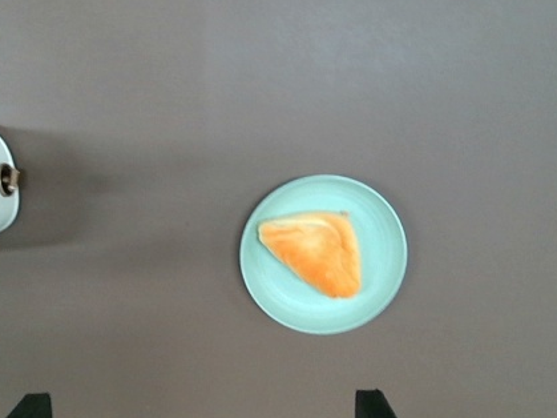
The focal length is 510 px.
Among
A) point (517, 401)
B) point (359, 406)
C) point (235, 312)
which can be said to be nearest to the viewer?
point (359, 406)

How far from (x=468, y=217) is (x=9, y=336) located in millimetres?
608

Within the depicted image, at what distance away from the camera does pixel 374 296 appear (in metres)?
0.65

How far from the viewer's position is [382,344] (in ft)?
2.21

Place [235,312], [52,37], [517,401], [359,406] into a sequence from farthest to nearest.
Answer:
[517,401] > [235,312] > [52,37] > [359,406]

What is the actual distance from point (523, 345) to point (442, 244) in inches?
7.06

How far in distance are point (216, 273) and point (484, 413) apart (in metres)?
0.41

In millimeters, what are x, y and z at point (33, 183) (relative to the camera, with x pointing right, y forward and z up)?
(-301, 609, 32)

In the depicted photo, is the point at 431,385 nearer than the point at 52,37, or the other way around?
the point at 52,37

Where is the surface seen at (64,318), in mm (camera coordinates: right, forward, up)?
(-281, 650, -144)

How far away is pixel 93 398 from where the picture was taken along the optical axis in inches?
26.66

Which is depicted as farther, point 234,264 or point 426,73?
point 234,264

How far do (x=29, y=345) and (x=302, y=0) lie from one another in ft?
1.82

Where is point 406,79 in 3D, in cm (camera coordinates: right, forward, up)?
(14.6, 60.1, 14.9)

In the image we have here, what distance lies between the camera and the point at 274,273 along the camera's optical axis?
2.080 ft

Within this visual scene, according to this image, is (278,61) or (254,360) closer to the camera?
(278,61)

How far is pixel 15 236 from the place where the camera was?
0.62 m

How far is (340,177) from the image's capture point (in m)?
0.61

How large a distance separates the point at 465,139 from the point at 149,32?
1.276 ft

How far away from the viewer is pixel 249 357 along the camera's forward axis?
0.67 metres

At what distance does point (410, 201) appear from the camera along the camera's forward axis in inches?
24.94

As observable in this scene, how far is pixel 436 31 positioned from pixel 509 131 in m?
0.15

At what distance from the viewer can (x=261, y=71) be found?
23.29 inches
